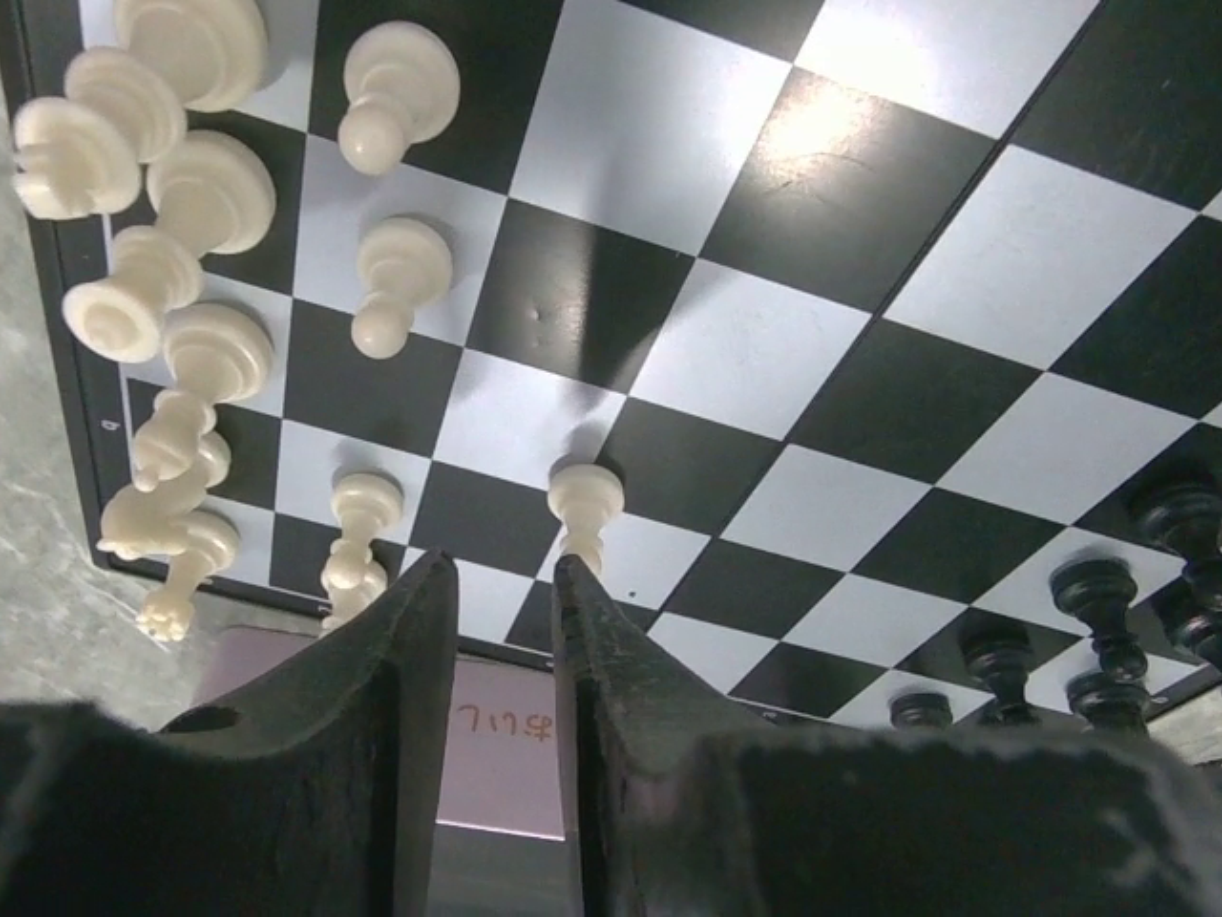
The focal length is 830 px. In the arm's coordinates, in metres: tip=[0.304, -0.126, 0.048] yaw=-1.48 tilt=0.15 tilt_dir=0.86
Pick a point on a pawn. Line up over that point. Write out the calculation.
Pawn: at (401, 262)
Where the gripper would land: (524, 453)
Offset right in the picture ≈ -0.018 m
Offset up in the picture ≈ 0.049 m
Picture right, in the arm's axes = (cos(yaw), sin(yaw)) = (cos(-1.48), sin(-1.48)) = (0.091, -0.996)
Picture up, in the arm's axes = (-sin(yaw), cos(yaw)) = (0.996, 0.091)
Move = offset right × picture right + offset up × picture up = -0.018 × (0.091, -0.996) + 0.049 × (0.996, 0.091) = (0.047, 0.022) m
Target = tip + move = (0.304, -0.126) + (0.047, 0.022) = (0.351, -0.104) m
Length of the move = √(0.047² + 0.022²) = 0.052 m
Lined up before the move (within 0.02 m)? 0.052 ≥ 0.02, so no
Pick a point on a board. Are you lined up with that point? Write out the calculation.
Board: at (902, 256)
Where the gripper would land: (524, 453)
Offset right in the picture ≈ 0.061 m
Offset up in the picture ≈ 0.050 m
Picture right, in the arm's axes = (cos(yaw), sin(yaw)) = (cos(-1.48), sin(-1.48)) = (0.091, -0.996)
Picture up, in the arm's axes = (-sin(yaw), cos(yaw)) = (0.996, 0.091)
Move = offset right × picture right + offset up × picture up = 0.061 × (0.091, -0.996) + 0.050 × (0.996, 0.091) = (0.055, -0.056) m
Target = tip + move = (0.304, -0.126) + (0.055, -0.056) = (0.359, -0.182) m
Length of the move = √(0.055² + (-0.056)²) = 0.078 m
Lined up (within 0.02 m)? 0.078 ≥ 0.02, so no
